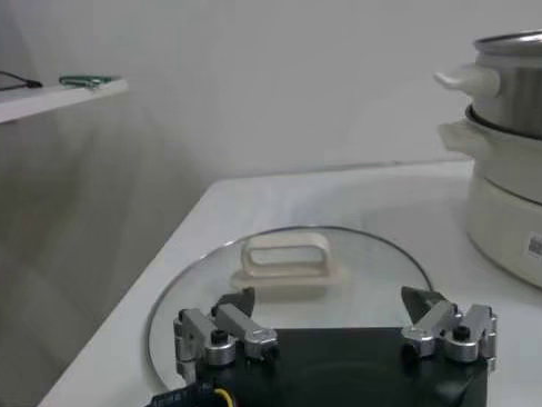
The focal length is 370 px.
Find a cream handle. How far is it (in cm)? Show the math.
Pixel: (473, 78)
Edge pixels: (437, 80), (500, 80)
Apparent size = 500 - 437 = 63 px
True size: about 5.7 cm
Distance = focal length * true size / apparent size = 370 * 5.7 / 63 = 33.5 cm
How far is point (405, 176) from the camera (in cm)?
65.0
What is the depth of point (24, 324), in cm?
95.4
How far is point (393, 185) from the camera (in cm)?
62.0
